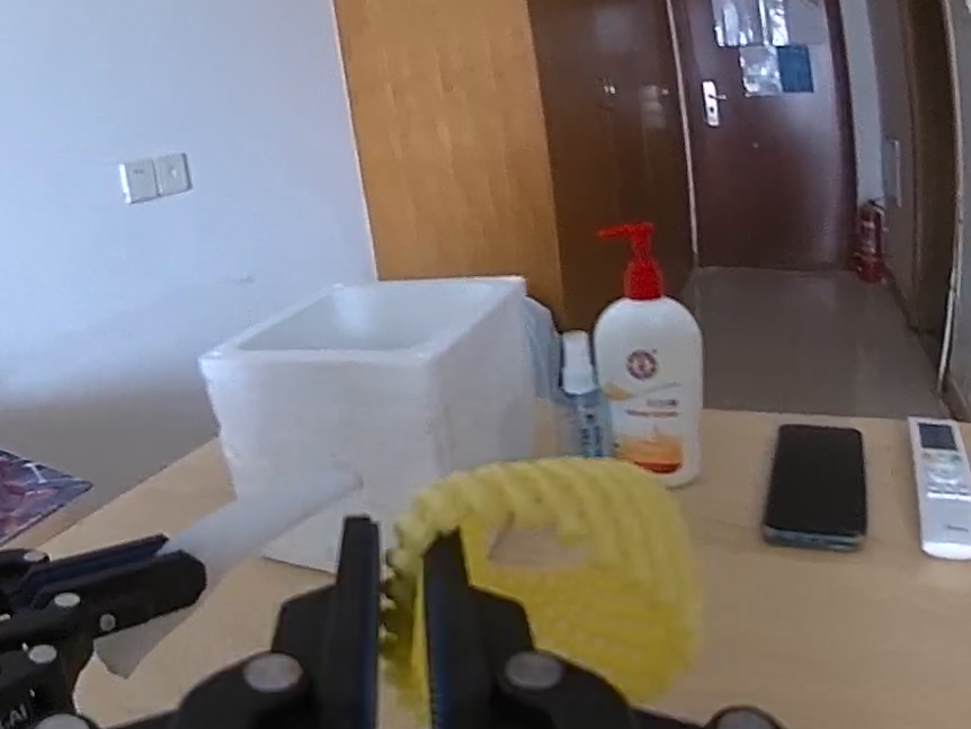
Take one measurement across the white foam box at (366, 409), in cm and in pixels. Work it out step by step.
Physical size ≈ 23.5 cm
Edge pixels: (233, 479), (525, 327)
Apparent size = √((525 - 233)² + (479 - 327)²) = 329 px
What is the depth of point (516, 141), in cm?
176.3
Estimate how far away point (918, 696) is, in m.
0.25
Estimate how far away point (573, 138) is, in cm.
192.0
